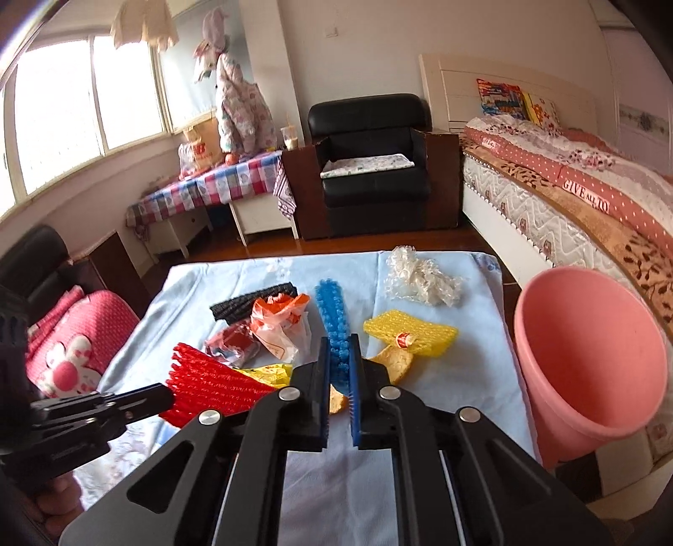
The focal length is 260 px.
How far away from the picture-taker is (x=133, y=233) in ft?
4.926

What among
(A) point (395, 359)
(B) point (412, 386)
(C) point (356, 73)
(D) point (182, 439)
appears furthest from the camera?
(C) point (356, 73)

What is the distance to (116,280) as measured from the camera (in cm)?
76.0

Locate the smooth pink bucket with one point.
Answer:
[588, 357]

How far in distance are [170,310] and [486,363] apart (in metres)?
0.435

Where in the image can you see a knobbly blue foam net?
(335, 324)

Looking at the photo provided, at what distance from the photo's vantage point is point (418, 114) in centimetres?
146.8

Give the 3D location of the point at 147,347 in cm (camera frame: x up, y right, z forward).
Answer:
(-10.3, -27.8, 29.3)

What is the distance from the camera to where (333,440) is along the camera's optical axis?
0.593 ft

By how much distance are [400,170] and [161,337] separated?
124.3cm

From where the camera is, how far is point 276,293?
26.2cm

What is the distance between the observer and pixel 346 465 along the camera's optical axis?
16.0 cm

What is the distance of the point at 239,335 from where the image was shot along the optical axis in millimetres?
250

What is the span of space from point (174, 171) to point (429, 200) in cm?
213.7

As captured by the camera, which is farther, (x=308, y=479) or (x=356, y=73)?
(x=356, y=73)

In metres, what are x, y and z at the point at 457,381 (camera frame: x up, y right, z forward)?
(-0.094, 0.107, 0.201)

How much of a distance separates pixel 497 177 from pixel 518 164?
5.52 inches

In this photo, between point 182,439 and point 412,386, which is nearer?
point 182,439

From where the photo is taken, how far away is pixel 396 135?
59.24 inches
